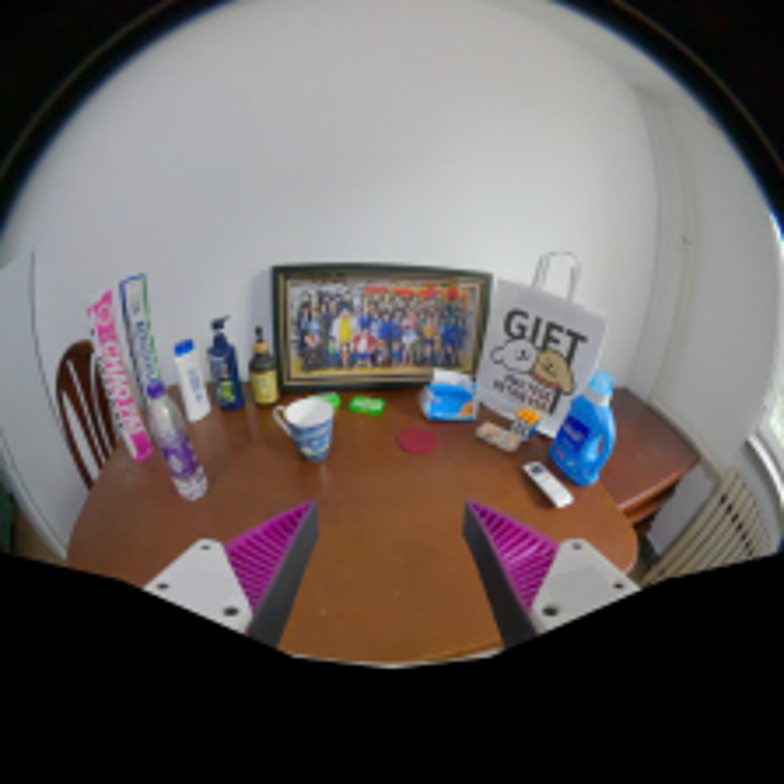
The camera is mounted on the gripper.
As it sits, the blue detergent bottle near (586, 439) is 218 mm tall.
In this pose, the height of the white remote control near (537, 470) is 21 mm.
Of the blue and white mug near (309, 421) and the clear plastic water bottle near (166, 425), the clear plastic water bottle is taller.
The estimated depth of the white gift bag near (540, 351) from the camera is 668 mm.
